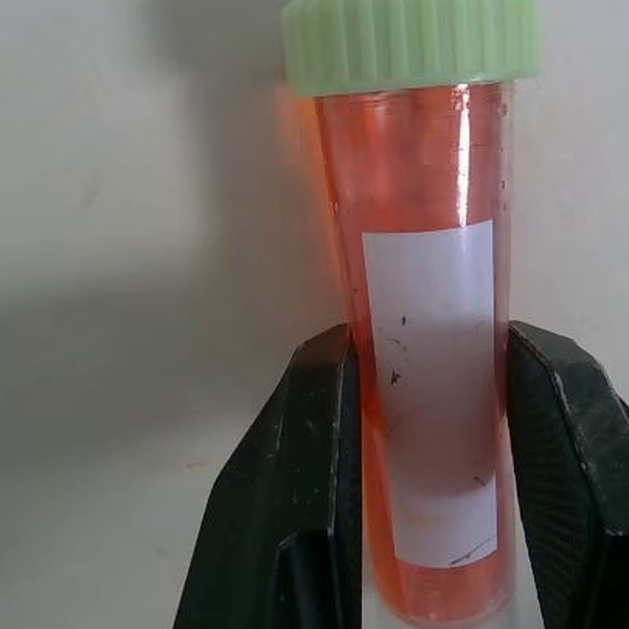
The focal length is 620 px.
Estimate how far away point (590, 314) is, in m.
0.13
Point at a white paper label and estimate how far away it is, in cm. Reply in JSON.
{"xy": [430, 381], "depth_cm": 8.7}
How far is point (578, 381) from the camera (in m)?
0.08
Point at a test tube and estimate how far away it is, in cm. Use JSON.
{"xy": [424, 427], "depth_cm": 9.0}
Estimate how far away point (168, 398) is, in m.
0.10
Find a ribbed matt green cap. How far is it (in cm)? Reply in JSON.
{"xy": [412, 30], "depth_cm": 7.0}
